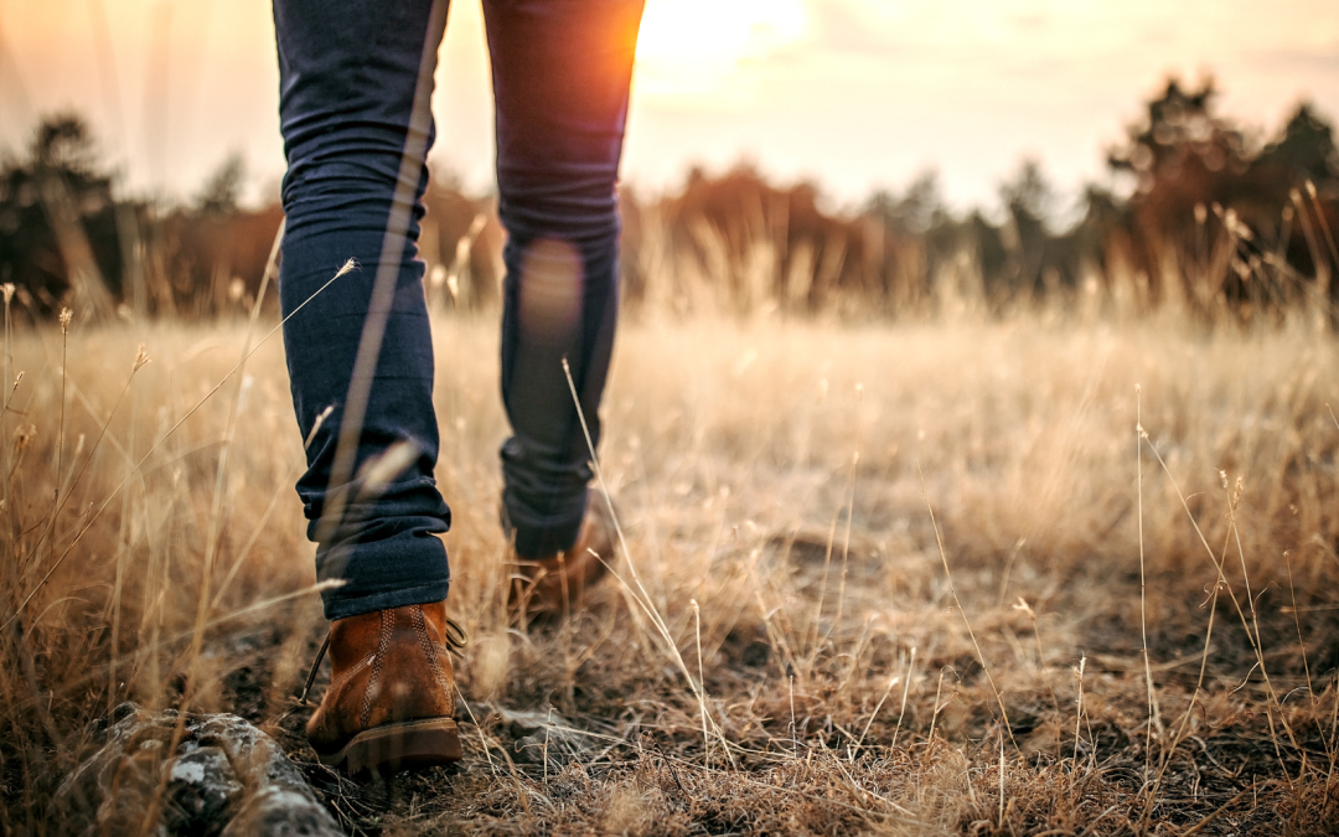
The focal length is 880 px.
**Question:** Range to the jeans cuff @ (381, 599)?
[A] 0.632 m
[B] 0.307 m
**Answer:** A

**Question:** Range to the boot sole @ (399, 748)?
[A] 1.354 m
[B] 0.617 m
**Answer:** B

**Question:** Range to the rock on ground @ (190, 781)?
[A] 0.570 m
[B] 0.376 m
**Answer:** A

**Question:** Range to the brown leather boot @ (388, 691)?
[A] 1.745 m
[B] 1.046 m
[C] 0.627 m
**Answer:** C

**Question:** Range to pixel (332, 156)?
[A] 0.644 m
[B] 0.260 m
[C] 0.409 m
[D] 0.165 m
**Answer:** A

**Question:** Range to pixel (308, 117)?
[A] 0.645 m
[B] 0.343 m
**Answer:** A

